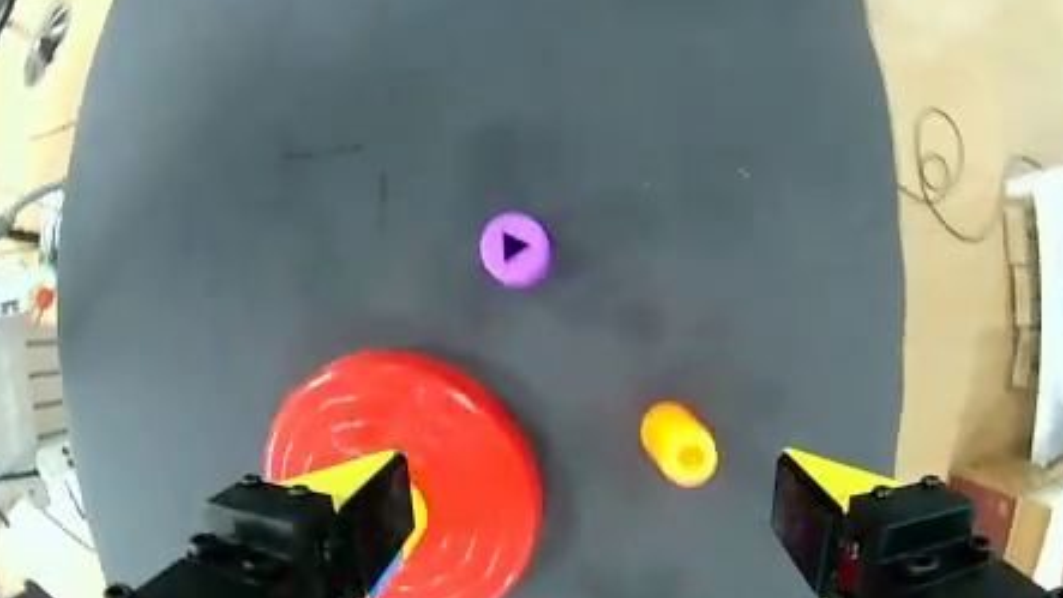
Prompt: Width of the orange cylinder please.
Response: 3.0cm

